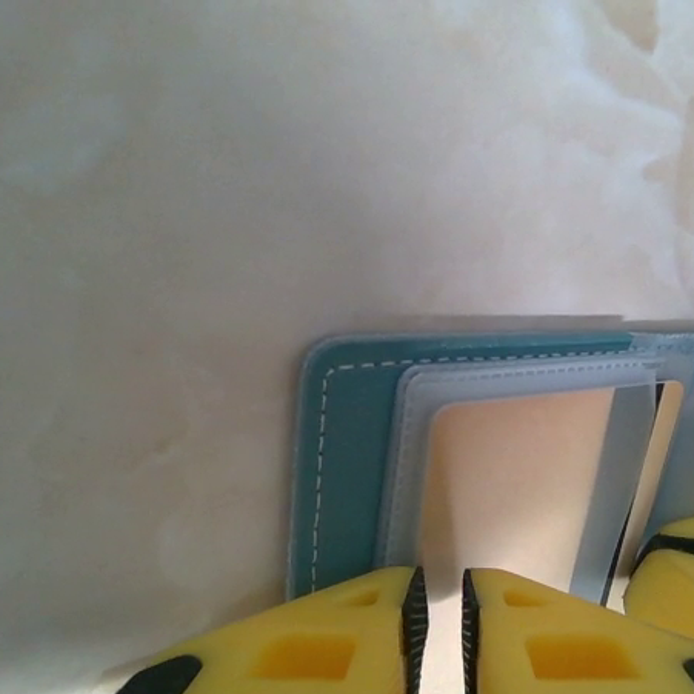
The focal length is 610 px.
Operator: Seen from behind a backlit sign showing this photo, does the orange-gold credit card at pixel (508, 493) appear to the left or right of the grey strip at pixel (619, 476)?
Robot: right
Operator: If the picture were mirrored horizontally, on which side of the grey strip at pixel (619, 476) would the orange-gold credit card at pixel (508, 493) show up, right or left?
Robot: right
